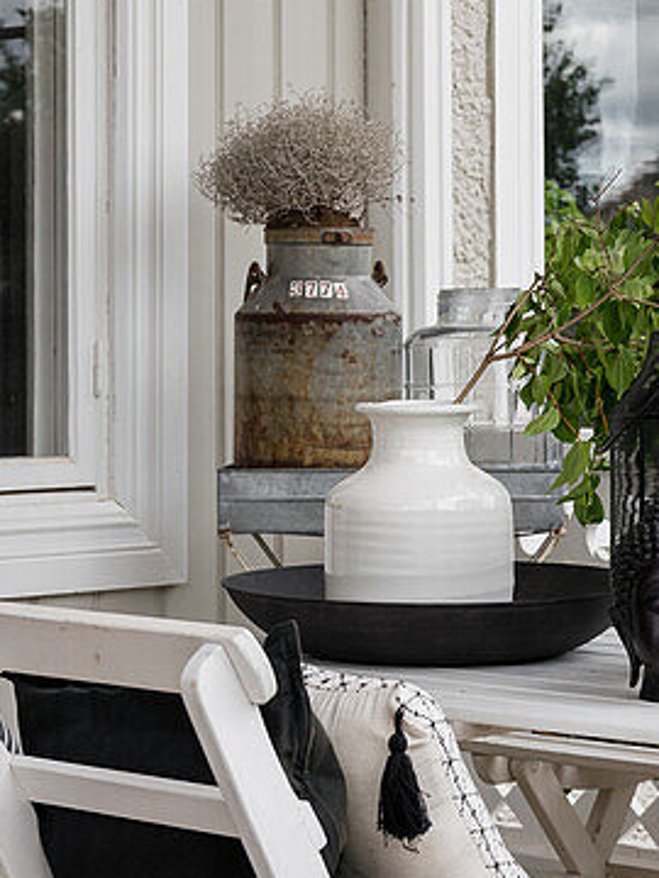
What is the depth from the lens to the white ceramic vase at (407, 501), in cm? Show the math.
Opposite edges: (418, 400), (418, 604)
Physical span parallel to the image plane ≈ 25.3 cm
Apparent span = 604 - 400 = 204 px
Focal length ≈ 2650 px
Distance = focal length × physical span / apparent span = 2650 × 25.3 / 204 = 328.7 cm
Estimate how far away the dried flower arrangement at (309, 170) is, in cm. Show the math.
Opposite edges: (198, 167), (398, 163)
Physical span parallel to the image plane ≈ 34.6 cm
Apparent span = √((398 - 198)² + (167 - 163)²) = 200 px
Distance = focal length × physical span / apparent span = 2650 × 34.6 / 200 = 458.4 cm
